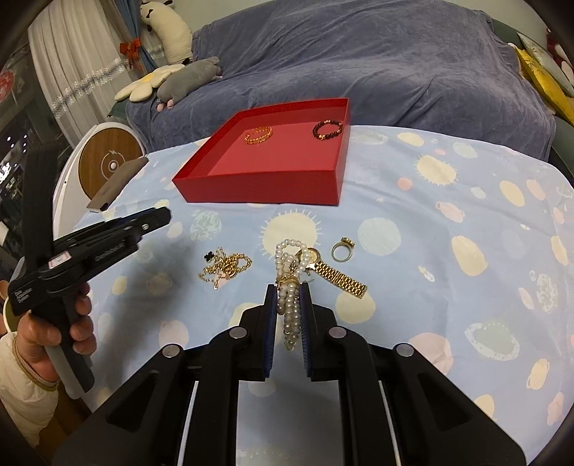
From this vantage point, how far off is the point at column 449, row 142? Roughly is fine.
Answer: 28 centimetres
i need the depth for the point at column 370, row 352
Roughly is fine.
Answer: 7 centimetres
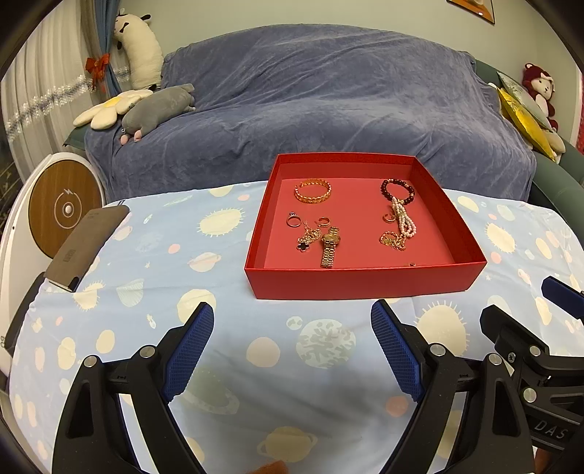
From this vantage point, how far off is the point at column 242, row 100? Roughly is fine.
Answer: 94 centimetres
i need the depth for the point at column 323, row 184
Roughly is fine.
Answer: 36 centimetres
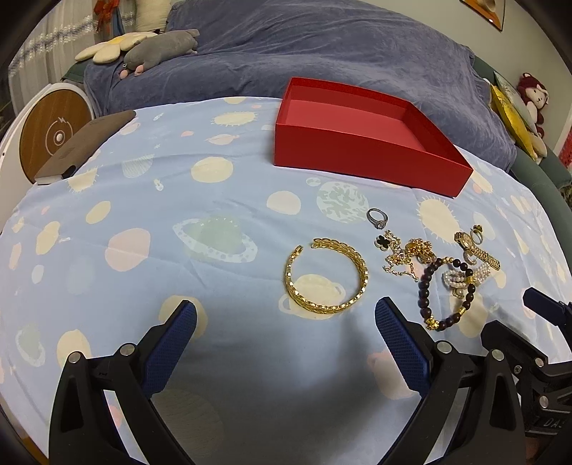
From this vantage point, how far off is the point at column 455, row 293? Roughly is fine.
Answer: 15 centimetres
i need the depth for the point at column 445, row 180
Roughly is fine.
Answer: 21 centimetres
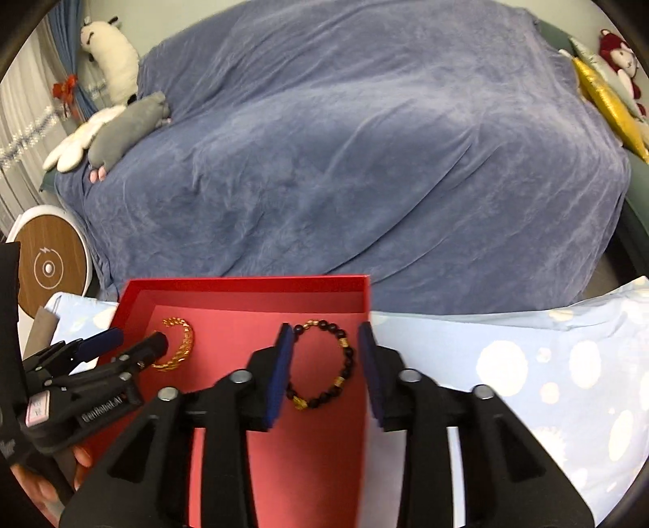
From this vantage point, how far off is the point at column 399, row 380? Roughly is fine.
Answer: 8 centimetres
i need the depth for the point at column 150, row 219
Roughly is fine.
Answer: 66 centimetres
